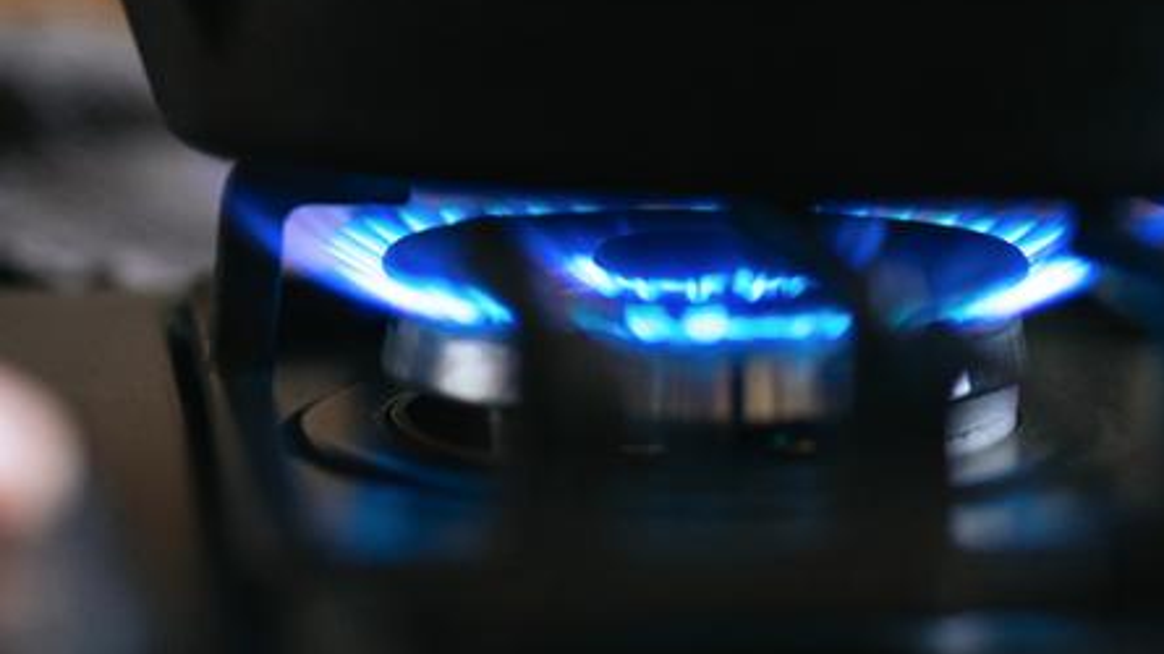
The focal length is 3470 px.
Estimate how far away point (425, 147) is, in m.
0.605
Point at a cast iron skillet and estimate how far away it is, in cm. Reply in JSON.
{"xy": [806, 17], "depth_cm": 57.9}
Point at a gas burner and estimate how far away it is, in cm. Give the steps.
Location: (691, 302)
Edge pixels: (299, 262), (1068, 294)
Apparent size = sqrt((1068 - 299)^2 + (294 - 262)^2) = 770 px
Physical size: about 14.7 cm
Depth = focal length * physical size / apparent size = 3470 * 14.7 / 770 = 66.2 cm
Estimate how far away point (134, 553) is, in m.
0.597
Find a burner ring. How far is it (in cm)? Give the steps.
Location: (718, 383)
Edge pixels: (383, 362), (1016, 393)
Apparent size = sqrt((1016 - 383)^2 + (393 - 362)^2) = 634 px
Physical size: about 11.8 cm
Depth = focal length * physical size / apparent size = 3470 * 11.8 / 634 = 64.6 cm
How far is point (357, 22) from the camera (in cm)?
60.0
